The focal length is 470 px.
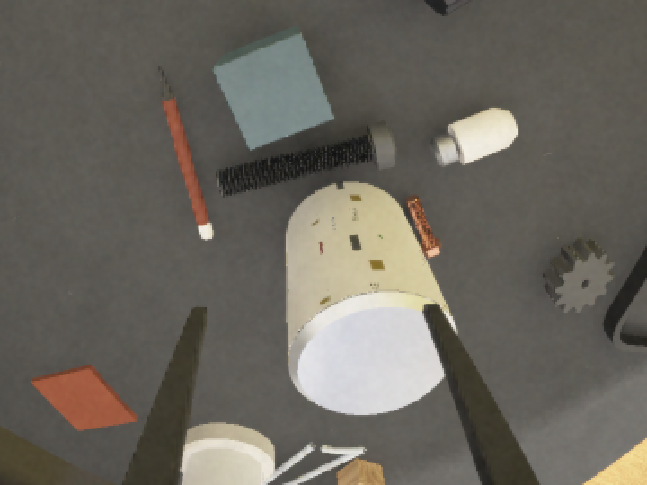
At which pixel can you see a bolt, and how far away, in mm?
[306,162], 239 mm

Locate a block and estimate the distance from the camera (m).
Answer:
(272,88), 0.195 m

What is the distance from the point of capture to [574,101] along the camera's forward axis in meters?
0.251

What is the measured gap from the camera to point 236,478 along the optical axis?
342 mm

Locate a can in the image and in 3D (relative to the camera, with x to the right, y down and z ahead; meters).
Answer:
(358, 302), at (0.013, 0.023, 0.176)

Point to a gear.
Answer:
[577, 275]

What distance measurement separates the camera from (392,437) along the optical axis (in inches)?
15.85

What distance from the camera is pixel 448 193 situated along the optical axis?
0.907ft

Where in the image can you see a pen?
(186, 158)

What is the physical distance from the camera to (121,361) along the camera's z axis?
13.03 inches

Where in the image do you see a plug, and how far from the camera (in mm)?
(475, 137), 235 mm

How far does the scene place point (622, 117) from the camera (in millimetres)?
258

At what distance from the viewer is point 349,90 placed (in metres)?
0.240

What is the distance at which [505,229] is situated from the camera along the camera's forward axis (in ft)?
0.964
